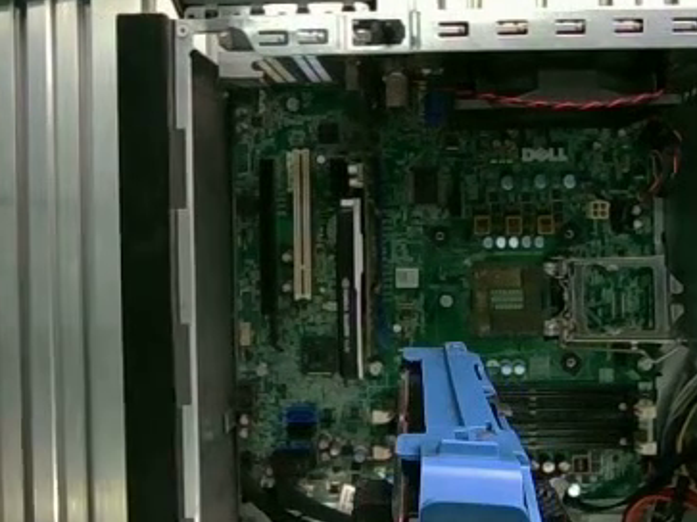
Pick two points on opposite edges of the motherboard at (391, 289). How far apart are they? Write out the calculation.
Actual size ≈ 24.5 cm
Edge pixels: (237, 292), (669, 284)
Size in the image = sqrt((669 - 237)^2 + (292 - 284)^2) = 432 px
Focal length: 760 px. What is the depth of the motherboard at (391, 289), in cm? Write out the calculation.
Distance = focal length * actual size / size in the image = 760 * 24.5 / 432 = 43.1 cm
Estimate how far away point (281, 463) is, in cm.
41.3
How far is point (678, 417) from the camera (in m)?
0.43
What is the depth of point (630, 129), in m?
0.44
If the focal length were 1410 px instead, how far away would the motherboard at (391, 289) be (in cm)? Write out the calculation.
Distance = focal length * actual size / size in the image = 1410 * 24.5 / 432 = 80.0 cm
